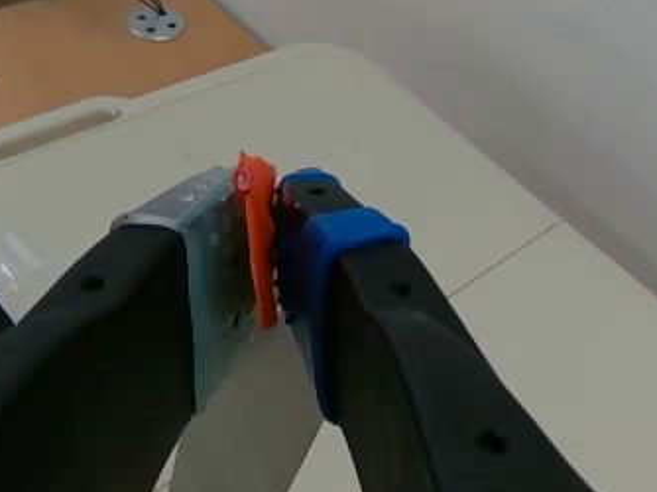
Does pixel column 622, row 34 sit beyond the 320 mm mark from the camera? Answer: Yes
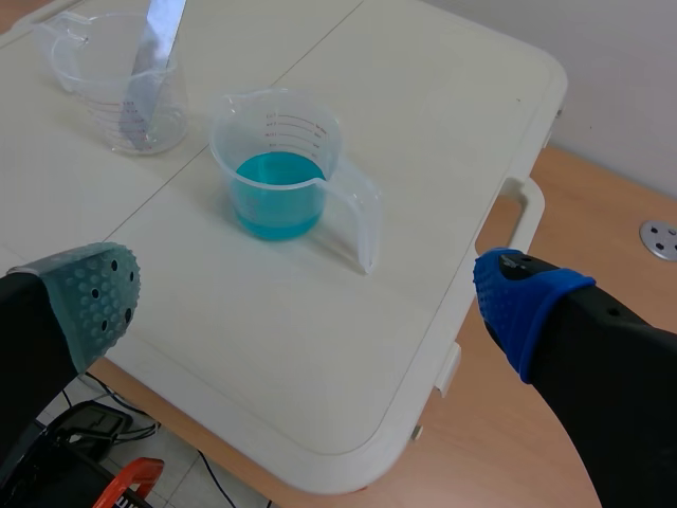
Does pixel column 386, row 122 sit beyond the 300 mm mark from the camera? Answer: Yes
